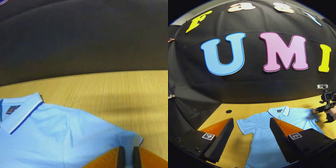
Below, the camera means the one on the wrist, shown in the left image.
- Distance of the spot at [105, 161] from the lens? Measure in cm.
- Looks like 9.2 cm.
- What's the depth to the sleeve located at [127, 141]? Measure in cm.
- Somewhere near 13.4 cm.
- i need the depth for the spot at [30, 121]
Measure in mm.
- About 228 mm from the camera.
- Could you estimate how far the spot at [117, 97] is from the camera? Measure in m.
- About 0.224 m.
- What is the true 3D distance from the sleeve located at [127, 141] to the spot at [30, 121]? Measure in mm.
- I'd say 199 mm.
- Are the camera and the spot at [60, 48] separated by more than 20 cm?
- yes
